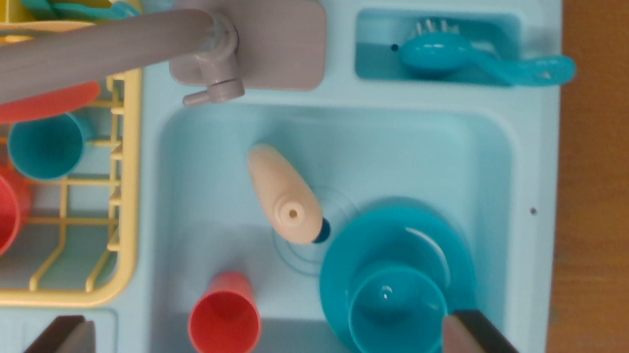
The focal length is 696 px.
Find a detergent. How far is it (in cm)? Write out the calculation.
Position in the image: (281, 192)
Opposite edges: (262, 210), (306, 182)
Size in pixels = sqrt((306 - 262)^2 + (210 - 182)^2) = 52 px
True size: about 2.9 cm
Depth = focal length * true size / size in pixels = 696 * 2.9 / 52 = 38.8 cm
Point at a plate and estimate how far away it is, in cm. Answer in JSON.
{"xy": [347, 257], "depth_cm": 43.5}
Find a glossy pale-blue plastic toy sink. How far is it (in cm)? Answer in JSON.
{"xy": [525, 153], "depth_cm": 39.0}
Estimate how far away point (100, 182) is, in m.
0.442
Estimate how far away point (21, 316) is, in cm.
39.3
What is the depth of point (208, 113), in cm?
44.8
